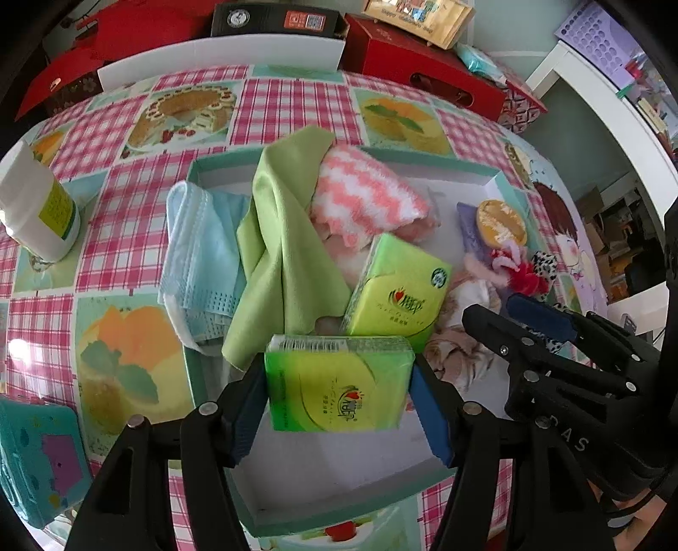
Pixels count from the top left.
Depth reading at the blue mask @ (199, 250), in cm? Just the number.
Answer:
11.6
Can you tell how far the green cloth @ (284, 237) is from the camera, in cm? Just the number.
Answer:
11.5
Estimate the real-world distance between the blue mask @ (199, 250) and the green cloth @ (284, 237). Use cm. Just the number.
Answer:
4.5
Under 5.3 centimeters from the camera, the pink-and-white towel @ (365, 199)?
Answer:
no
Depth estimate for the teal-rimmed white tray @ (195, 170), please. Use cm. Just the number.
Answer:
13.6
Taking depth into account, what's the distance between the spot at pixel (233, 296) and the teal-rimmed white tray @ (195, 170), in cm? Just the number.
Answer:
9.0
